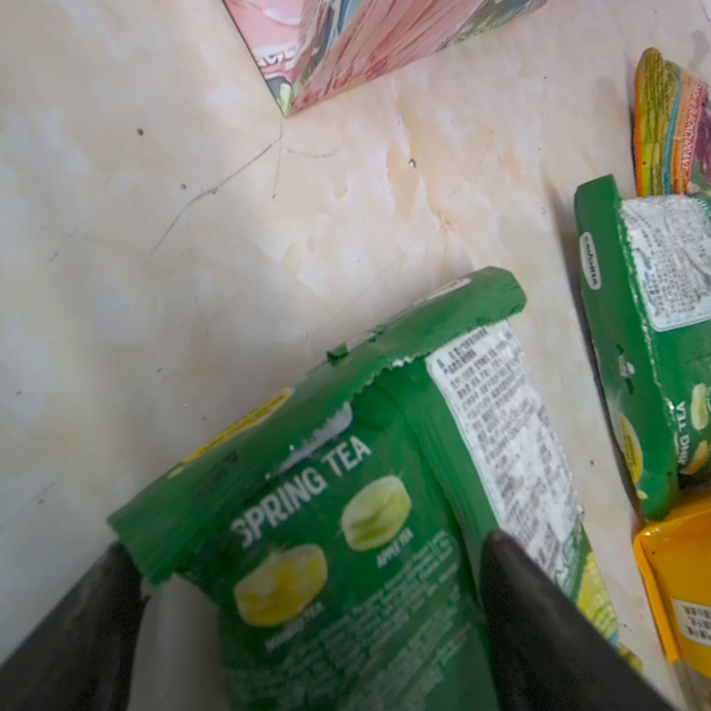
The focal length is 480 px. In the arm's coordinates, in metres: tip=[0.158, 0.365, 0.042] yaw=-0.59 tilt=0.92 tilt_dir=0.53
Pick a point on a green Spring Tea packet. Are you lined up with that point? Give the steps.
Green Spring Tea packet: pixel (356, 474)
Spot straight below the gripper: (302, 560)
Offset right in the image ≈ 0.007 m
Offset up in the image ≈ 0.015 m
Image right, in the arm's axes = (cos(yaw), sin(yaw)) = (cos(-0.59), sin(-0.59)) = (0.831, -0.556)
Image up, in the arm's axes = (-sin(yaw), cos(yaw)) = (0.556, 0.831)
Move = offset right × image right + offset up × image up = 0.007 × (0.831, -0.556) + 0.015 × (0.556, 0.831) = (0.014, 0.009) m
Target = tip + move = (0.158, 0.365) + (0.014, 0.009) = (0.172, 0.374) m
Length of the move = √(0.014² + 0.009²) = 0.017 m
Lined up (within 0.02 m)? 0.017 < 0.02, so yes
